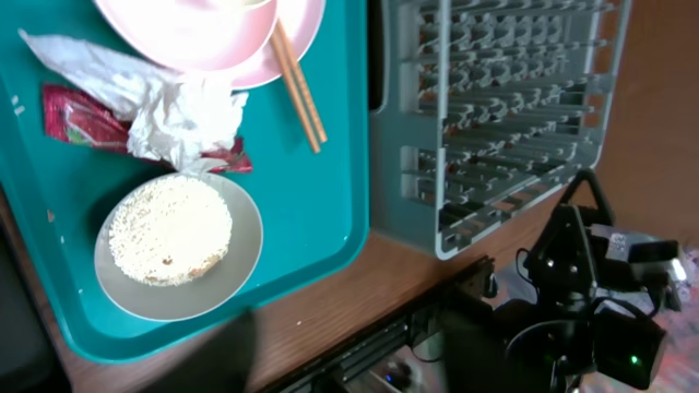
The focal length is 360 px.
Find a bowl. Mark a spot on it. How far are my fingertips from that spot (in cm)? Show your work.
Where the fingertips would meet: at (347, 323), depth ~ 9.5 cm
Bowl: at (194, 37), depth ~ 26.4 cm
Ahead = object depth - fingertip depth = 26.4 - 9.5 = 16.9 cm
Right of the fingertips ~ -11.6 cm
Down from the fingertips ~ -15.4 cm
Straight-line distance = sqrt(ahead**2 + right**2 + down**2) = sqrt(16.9**2 + (-11.6)**2 + (-15.4)**2) = 25.6 cm
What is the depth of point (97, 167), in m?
0.257
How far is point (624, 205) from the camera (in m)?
0.845
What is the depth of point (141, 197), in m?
0.270
